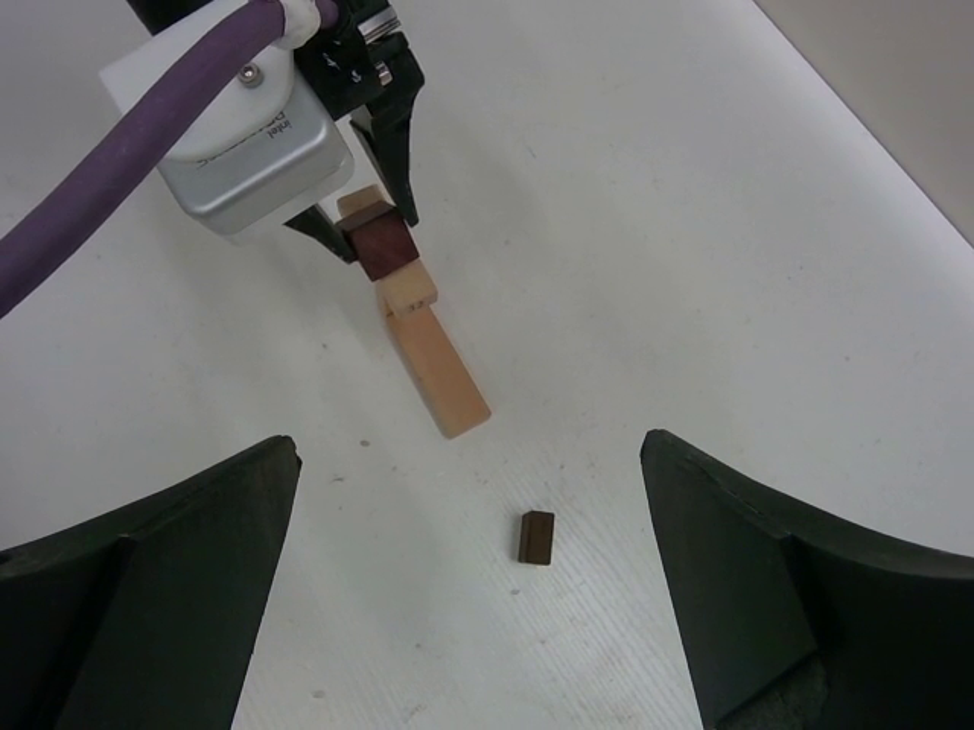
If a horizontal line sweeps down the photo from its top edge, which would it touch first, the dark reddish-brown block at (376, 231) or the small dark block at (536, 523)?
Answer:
the dark reddish-brown block
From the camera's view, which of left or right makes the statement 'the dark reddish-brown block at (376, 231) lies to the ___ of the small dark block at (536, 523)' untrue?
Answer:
right
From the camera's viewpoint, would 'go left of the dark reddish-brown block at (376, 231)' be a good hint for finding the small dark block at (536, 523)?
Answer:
no
